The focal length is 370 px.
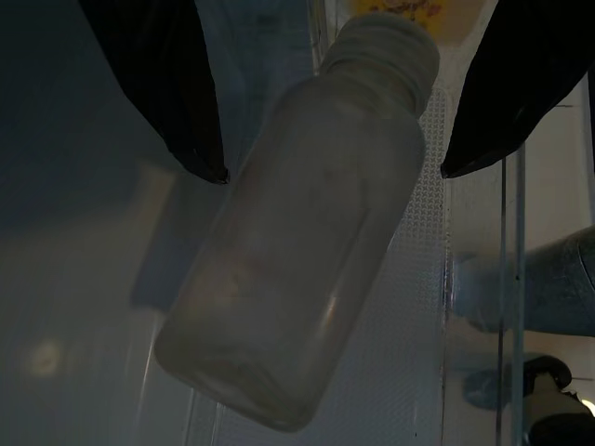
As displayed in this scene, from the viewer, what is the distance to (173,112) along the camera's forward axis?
0.075 meters

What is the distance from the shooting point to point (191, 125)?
0.261 ft
